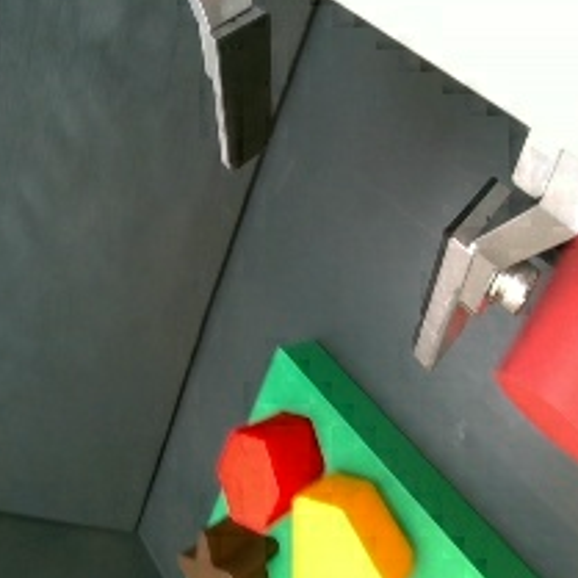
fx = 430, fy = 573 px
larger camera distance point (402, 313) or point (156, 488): point (156, 488)
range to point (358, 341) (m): 0.34
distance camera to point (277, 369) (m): 0.32
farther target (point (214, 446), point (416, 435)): point (214, 446)
